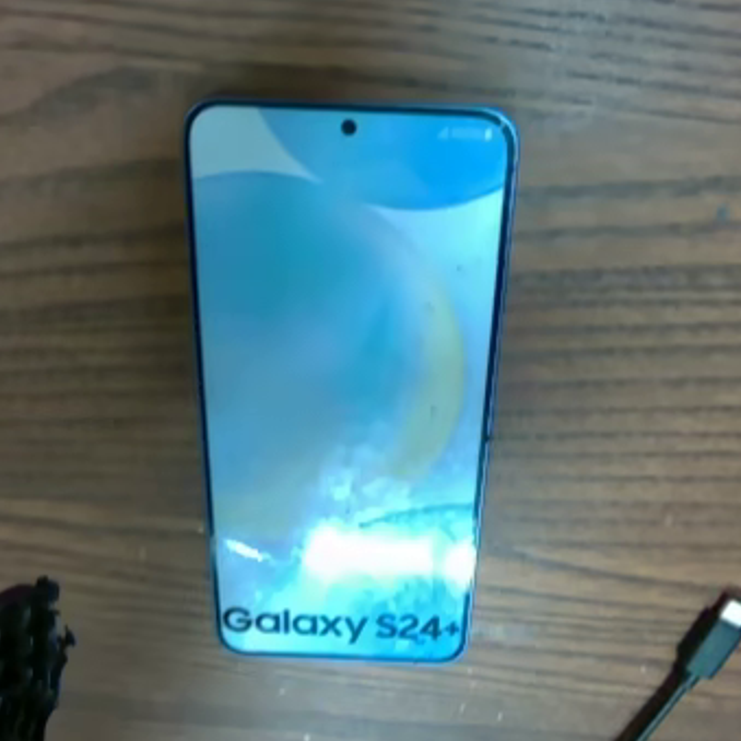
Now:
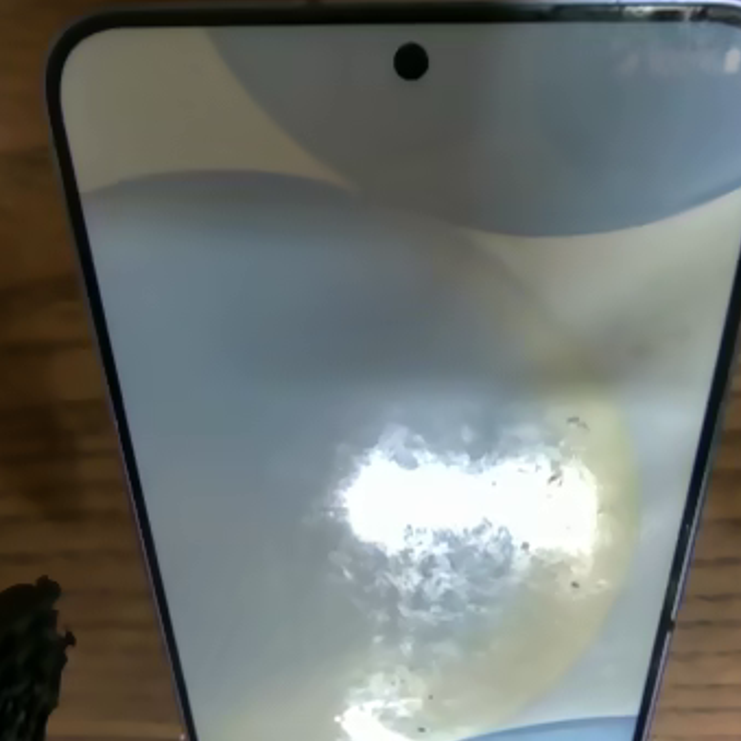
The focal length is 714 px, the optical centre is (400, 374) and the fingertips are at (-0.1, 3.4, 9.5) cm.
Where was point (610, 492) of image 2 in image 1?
[448, 350]
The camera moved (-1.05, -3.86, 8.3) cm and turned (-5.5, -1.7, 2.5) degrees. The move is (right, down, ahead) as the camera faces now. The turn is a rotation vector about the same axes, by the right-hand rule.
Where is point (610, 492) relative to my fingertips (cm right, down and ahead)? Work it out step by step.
In image 1: (448, 350)
Lens distortion: small
With the camera's turn undone = (448, 350) rotated by (5.5, 1.7, -2.5) degrees = (467, 278)
Disparity in y = 278 − 492 = -214 px
Pixels from centre = 278 − 374 = -96 px
Depth = (focal length × move down − pixels from centre × move ahead) / disparity = (714 × (-3.86) − (-96) × 8.3) / (-214) = (-2756.04 − (-796.8)) / (-214) = -1959.24 / (-214) = 9.2 cm
Right of the camera = (x − centre x) × depth / focal length = (610 − 400) × 9.2 / 714 = 2.7 cm
Down from the camera = (y − centre y) × depth / focal length = (492 − 374) × 9.2 / 714 = 1.5 cm
Offset = (right, down, depth) − fingertips = (2.7, 1.5, 9.2) − (-0.1, 3.4, 9.5) = (2.8, -1.9, -0.3) cm
Between the fingers? no
